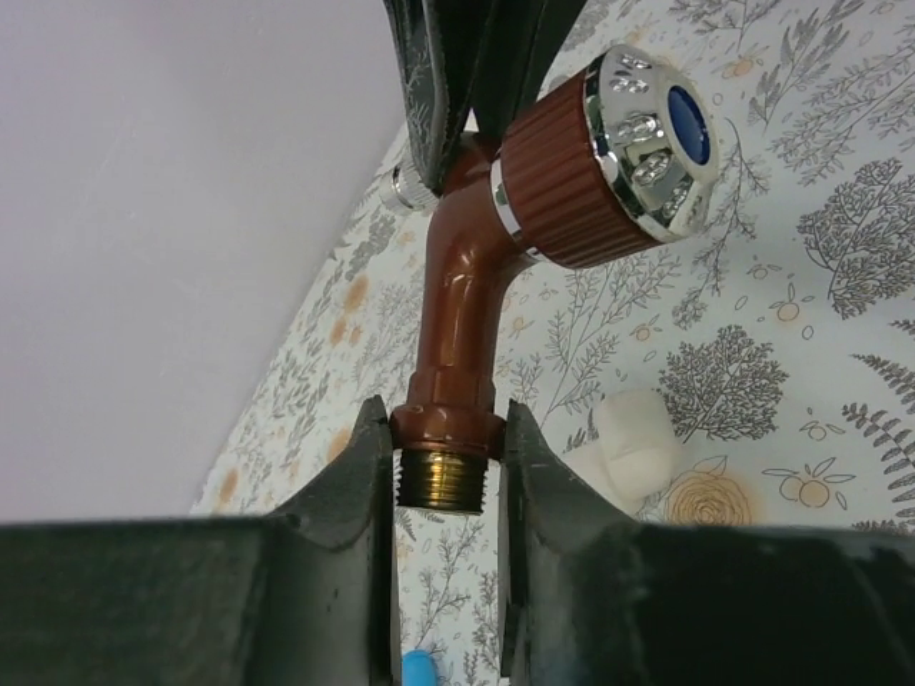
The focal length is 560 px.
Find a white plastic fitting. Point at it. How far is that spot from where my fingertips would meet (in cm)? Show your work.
Where the fingertips would meet: at (458, 418), depth ≈ 14.9 cm
White plastic fitting: at (631, 463), depth ≈ 24.3 cm
Forward = object depth - fingertip depth = 24.3 - 14.9 = 9.4 cm
Right of the fingertips ≈ 7.4 cm
Down from the fingertips ≈ 3.2 cm
Distance = √(forward² + right² + down²) = √(9.4² + 7.4² + 3.2²) = 12.4 cm
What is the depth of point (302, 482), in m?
0.503
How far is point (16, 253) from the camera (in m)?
0.512
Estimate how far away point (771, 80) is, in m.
0.305
